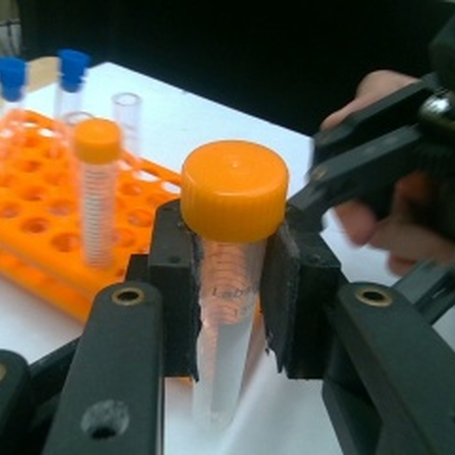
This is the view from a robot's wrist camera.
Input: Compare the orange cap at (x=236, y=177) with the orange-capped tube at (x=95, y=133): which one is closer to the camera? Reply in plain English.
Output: Weighing the orange cap at (x=236, y=177) against the orange-capped tube at (x=95, y=133) for camera distance, the nearer is the orange cap.
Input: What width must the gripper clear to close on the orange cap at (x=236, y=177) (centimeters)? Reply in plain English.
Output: To fit around the orange cap at (x=236, y=177), the fingers should spread 2.0 centimeters.
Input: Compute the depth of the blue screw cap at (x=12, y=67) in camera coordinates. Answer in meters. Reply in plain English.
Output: Along the camera's viewing axis, the blue screw cap at (x=12, y=67) is 0.220 meters out.
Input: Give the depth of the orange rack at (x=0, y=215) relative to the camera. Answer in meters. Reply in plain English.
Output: From the lens, the orange rack at (x=0, y=215) is about 0.250 meters away.
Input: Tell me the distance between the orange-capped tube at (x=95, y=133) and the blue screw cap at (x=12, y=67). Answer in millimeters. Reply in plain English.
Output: Measured point to point, the orange-capped tube at (x=95, y=133) and the blue screw cap at (x=12, y=67) are 89 millimeters apart.
